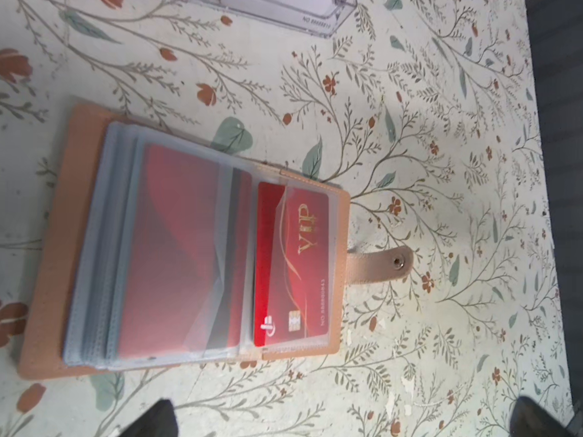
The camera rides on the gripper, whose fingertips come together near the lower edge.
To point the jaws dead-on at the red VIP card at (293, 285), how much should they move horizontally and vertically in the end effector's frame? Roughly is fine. 0.03 metres left, 0.03 metres down
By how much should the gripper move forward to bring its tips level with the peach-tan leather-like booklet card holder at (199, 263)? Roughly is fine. 0.08 metres
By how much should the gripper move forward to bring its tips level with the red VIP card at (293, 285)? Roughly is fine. 0.11 metres
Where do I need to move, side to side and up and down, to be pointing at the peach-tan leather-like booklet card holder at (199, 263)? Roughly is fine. 0.07 metres left, 0.00 metres up
